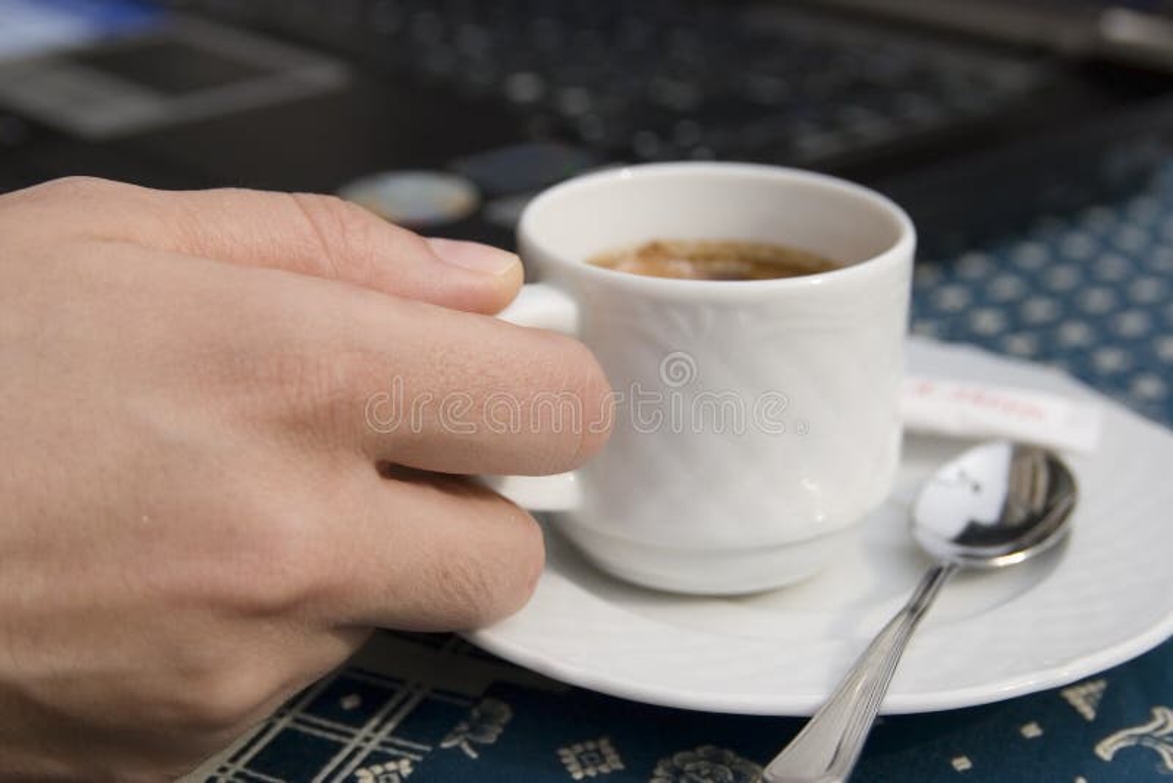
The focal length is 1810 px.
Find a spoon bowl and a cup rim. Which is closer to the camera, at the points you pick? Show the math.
Spoon bowl: at (994, 506), depth ≈ 30.7 cm
Cup rim: at (717, 285), depth ≈ 26.7 cm
Comparison: 26.7 < 30.7
Answer: cup rim
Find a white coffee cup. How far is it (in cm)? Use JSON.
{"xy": [723, 371], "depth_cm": 27.2}
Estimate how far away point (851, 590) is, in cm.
29.4
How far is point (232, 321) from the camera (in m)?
0.241
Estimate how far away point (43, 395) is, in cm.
23.7
